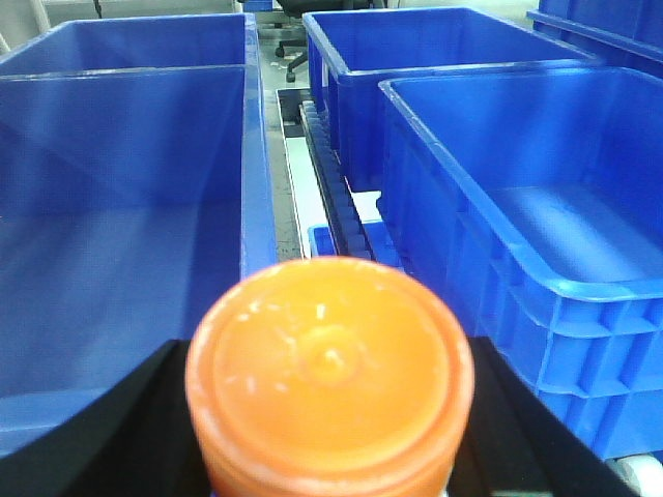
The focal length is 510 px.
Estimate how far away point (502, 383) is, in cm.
9.3
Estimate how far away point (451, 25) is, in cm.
101.0
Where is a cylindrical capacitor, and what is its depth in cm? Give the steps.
Location: (328, 363)
Opposite edges: (185, 376), (473, 376)
Size in the image = 473 − 185 = 288 px
Physical size ≈ 4.8 cm
Distance from the camera = focal length × physical size ÷ size in the image = 510 × 4.8 ÷ 288 = 8.5 cm
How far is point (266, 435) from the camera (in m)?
0.08
